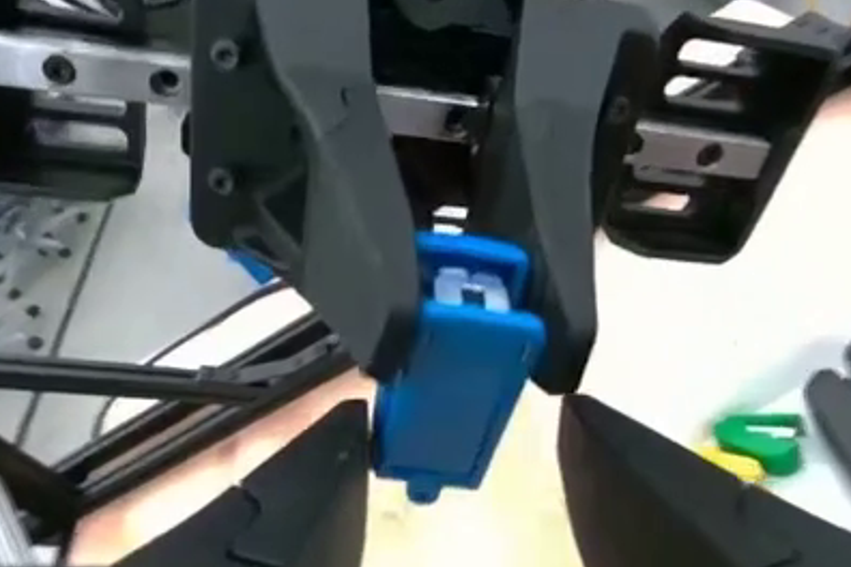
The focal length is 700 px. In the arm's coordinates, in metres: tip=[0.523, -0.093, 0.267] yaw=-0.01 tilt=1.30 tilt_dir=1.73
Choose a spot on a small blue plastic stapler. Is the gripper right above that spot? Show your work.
Small blue plastic stapler: pixel (452, 368)
Spot straight below the gripper: (462, 423)
Offset right in the picture ≈ 0.008 m
Offset up in the picture ≈ -0.009 m, ignoring height (the point only appears above the landing spot because of the viewpoint)
Picture right, in the arm's axes = (cos(yaw), sin(yaw)) = (cos(-0.01), sin(-0.01)) = (1.000, -0.010)
Picture up, in the arm's axes = (-sin(yaw), cos(yaw)) = (0.010, 1.000)
Move = offset right × picture right + offset up × picture up = 0.008 × (1.000, -0.010) + (-0.009) × (0.010, 1.000) = (0.008, -0.009) m
Target = tip + move = (0.523, -0.093) + (0.008, -0.009) = (0.531, -0.102) m
Length of the move = √(0.008² + (-0.009)²) = 0.012 m
Lined up (within 0.02 m)? 0.012 < 0.02, so yes
